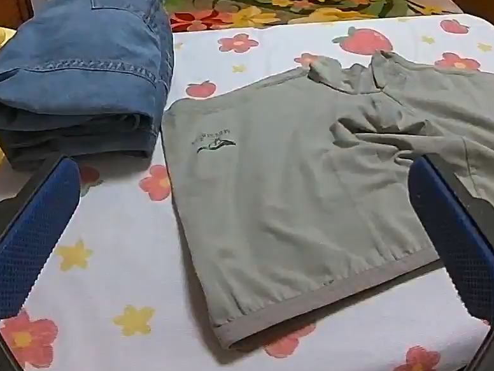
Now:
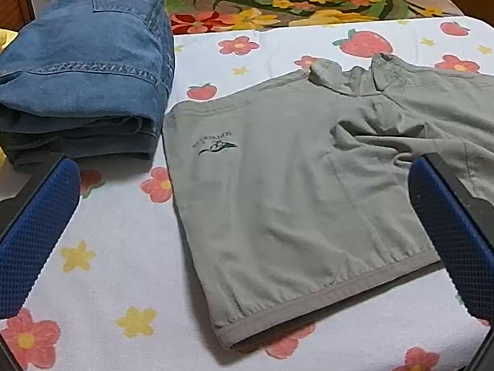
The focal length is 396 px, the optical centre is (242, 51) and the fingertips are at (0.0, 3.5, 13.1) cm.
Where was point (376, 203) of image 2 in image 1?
[376, 201]
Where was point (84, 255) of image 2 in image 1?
[82, 253]
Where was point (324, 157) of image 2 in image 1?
[324, 155]
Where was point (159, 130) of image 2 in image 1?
[158, 127]
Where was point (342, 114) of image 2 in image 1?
[342, 111]
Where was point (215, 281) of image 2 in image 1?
[214, 279]
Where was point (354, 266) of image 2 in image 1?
[354, 264]
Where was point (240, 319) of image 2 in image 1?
[239, 317]
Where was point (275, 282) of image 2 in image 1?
[274, 281]
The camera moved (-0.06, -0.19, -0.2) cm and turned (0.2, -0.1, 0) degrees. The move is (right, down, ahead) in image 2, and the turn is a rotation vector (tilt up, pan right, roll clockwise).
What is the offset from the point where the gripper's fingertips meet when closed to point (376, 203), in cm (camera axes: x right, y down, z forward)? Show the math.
Same point in image 1: (376, 201)
Lens distortion: too large to triangulate
Estimated depth ≈ 27.7 cm
Right of the camera ≈ 10.4 cm
Down from the camera ≈ 11.7 cm
Offset = (right, down, depth) − fingertips = (10.4, 11.7, 27.7) − (0.0, 3.5, 13.1) = (10.4, 8.2, 14.6) cm
Would closing now pinch that exact spot? no
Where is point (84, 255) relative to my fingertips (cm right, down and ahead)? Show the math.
Same point in image 1: (82, 253)
Lens distortion: too large to triangulate
Estimated depth ≈ 24.9 cm
Right of the camera ≈ -11.7 cm
Down from the camera ≈ 15.1 cm
Offset = (right, down, depth) − fingertips = (-11.7, 15.1, 24.9) − (0.0, 3.5, 13.1) = (-11.7, 11.6, 11.8) cm
Would closing now pinch that exact spot? no
